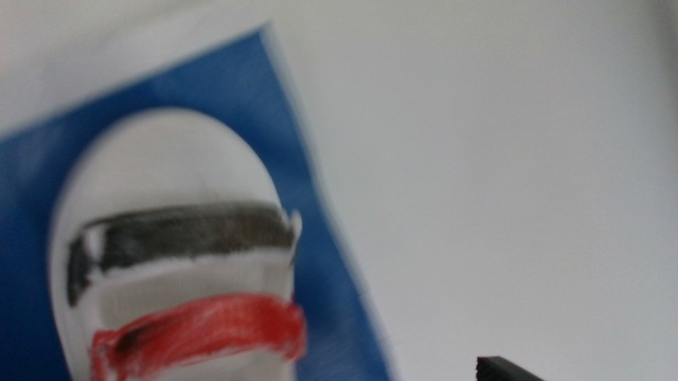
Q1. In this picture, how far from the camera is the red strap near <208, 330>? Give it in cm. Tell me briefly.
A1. Roughly 12.1 cm.

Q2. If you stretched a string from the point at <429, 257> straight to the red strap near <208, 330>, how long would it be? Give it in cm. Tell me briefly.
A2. Looks like 8.2 cm.

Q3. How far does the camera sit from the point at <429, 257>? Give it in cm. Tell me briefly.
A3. Around 16.9 cm.

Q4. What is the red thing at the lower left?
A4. Band

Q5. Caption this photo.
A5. A blurry close-up of a white rounded shape with a black band and a red band on a blue backing.

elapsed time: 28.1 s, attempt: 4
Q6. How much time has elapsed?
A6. 28.1 s

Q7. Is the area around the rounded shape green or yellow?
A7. Blue

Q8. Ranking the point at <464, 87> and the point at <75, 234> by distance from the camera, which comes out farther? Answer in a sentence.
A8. It's the point at <464, 87>.

